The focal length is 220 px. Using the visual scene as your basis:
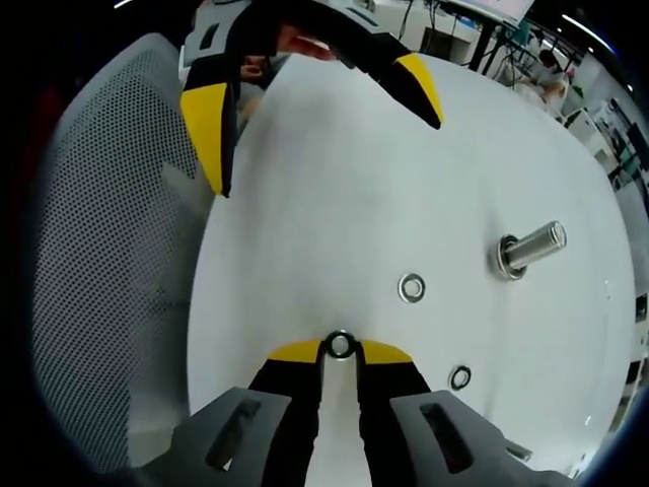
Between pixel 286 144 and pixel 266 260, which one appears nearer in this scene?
pixel 266 260

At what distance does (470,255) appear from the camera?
138 mm

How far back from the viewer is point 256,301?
13.0cm

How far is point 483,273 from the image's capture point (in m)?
0.13

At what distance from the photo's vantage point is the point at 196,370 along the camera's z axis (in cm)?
11.3

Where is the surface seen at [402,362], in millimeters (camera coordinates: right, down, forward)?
(29, 48, 78)

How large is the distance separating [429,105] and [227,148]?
106 millimetres

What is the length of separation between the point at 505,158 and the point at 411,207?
0.536ft

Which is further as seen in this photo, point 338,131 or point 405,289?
point 338,131

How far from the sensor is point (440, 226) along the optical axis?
0.14 metres

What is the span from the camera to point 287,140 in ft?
0.57

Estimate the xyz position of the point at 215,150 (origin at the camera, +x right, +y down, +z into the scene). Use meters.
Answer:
(-0.042, -0.035, 0.064)

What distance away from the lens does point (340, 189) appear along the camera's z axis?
0.15m

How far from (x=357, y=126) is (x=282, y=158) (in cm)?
7.8

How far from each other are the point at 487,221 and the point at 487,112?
0.686ft

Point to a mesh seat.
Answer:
[112,255]

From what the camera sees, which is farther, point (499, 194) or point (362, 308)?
point (499, 194)

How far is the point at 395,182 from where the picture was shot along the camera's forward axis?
0.16 metres

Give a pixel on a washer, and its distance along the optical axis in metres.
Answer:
[341,345], 0.120 metres
